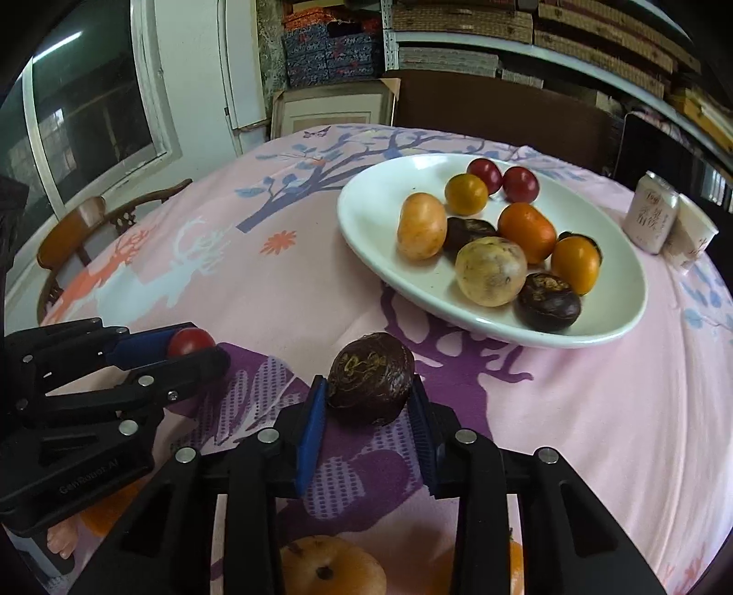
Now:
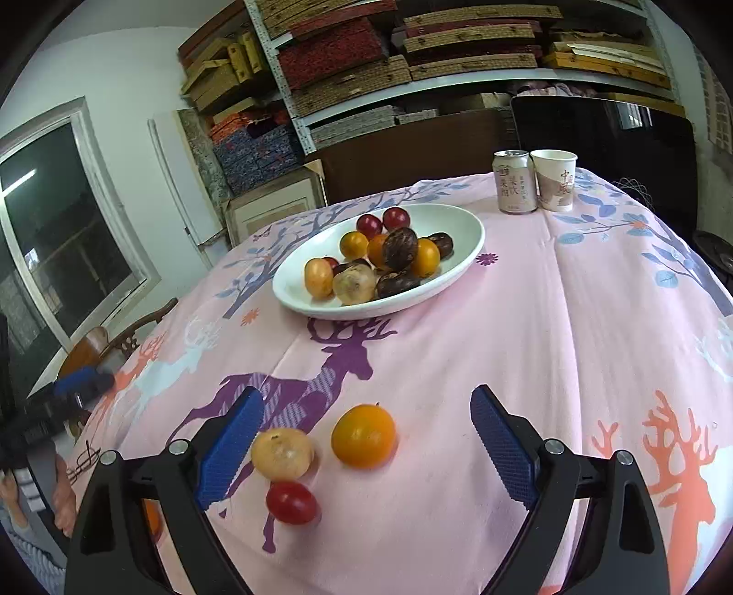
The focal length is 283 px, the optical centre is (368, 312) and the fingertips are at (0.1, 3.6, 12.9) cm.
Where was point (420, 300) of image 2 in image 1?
[581, 345]
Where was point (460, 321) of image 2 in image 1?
[605, 391]
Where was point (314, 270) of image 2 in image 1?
[424, 214]
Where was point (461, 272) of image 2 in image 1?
[629, 324]
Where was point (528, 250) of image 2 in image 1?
[660, 310]
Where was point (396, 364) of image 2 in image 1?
[529, 438]
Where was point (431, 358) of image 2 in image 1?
[574, 442]
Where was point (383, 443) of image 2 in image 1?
out of view
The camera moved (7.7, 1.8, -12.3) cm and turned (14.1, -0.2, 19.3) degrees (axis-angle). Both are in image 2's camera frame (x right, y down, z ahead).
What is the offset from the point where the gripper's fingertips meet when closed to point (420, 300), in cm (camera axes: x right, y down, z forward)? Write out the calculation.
Match in image 1: (581, 345)
Lens distortion: too large to triangulate
Estimated depth ≈ 24.1 cm
Right of the camera = (x − centre x) × depth ÷ focal length = (420 − 368) × 24.1 ÷ 283 = 4.4 cm
Down from the camera = (y − centre y) × depth ÷ focal length = (300 − 312) × 24.1 ÷ 283 = -1.0 cm
Offset = (right, down, depth) − fingertips = (4.4, -1.0, 24.1) − (0.1, 3.6, 12.9) = (4.3, -4.6, 11.2) cm
Between the fingers? no
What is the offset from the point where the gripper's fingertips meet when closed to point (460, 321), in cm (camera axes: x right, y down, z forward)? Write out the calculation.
Match in image 1: (605, 391)
Lens distortion: too large to triangulate
Estimated depth ≈ 23.2 cm
Right of the camera ≈ 7.9 cm
Down from the camera ≈ 0.8 cm
Offset = (right, down, depth) − fingertips = (7.9, 0.8, 23.2) − (0.1, 3.6, 12.9) = (7.8, -2.8, 10.3) cm
Between the fingers? no
